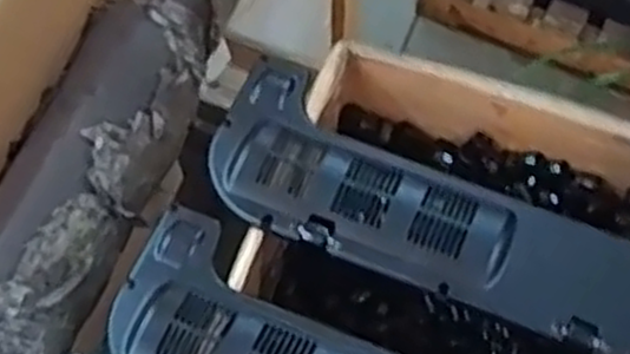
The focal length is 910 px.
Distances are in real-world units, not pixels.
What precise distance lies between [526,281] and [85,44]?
0.48 m

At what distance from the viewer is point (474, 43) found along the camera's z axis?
1953 millimetres

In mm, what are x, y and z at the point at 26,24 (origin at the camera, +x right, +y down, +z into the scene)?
(-261, -137, 842)

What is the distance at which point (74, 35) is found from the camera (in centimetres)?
90.3

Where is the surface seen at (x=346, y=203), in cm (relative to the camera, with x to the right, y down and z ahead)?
(2.7, 2.3, 78.7)

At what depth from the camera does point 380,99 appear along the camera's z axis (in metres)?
0.93

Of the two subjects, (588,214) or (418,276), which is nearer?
(418,276)

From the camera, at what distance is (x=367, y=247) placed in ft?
2.54

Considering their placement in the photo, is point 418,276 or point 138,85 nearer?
point 418,276

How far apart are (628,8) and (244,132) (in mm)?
1342

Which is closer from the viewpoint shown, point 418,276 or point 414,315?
point 418,276

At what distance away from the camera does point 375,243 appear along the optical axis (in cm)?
77.3

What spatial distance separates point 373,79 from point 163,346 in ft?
1.10

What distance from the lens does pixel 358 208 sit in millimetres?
784

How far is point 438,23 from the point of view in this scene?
1973 millimetres

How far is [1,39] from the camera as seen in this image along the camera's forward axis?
0.82 m

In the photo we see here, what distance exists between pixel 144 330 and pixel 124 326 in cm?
2.2

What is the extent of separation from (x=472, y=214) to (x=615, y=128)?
18.2cm

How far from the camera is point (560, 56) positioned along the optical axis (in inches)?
72.32

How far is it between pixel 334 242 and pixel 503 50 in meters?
1.24

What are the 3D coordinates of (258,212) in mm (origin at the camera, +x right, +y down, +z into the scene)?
(-48, 32, 789)
